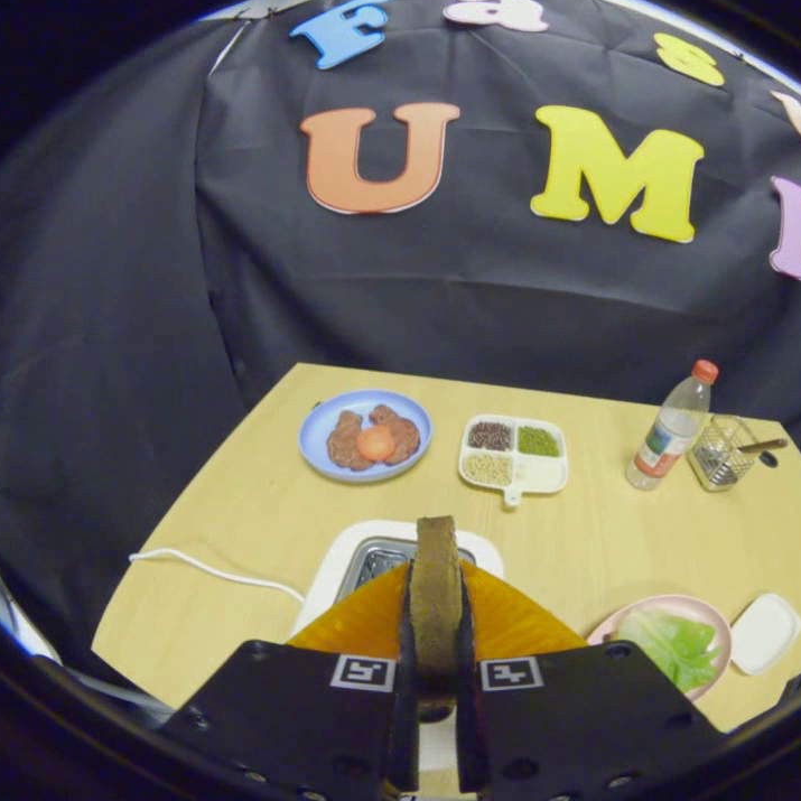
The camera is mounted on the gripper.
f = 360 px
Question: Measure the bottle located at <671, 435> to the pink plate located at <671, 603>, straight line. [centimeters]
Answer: Looks like 25.2 centimeters.

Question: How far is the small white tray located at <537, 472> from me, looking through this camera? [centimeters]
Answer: Roughly 48.8 centimeters from the viewpoint.

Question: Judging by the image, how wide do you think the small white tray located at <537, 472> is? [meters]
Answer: I'd estimate 0.161 meters.

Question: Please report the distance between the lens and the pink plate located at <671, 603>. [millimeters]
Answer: I'd estimate 283 millimeters.

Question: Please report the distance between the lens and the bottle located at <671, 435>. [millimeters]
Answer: The depth is 417 millimeters.

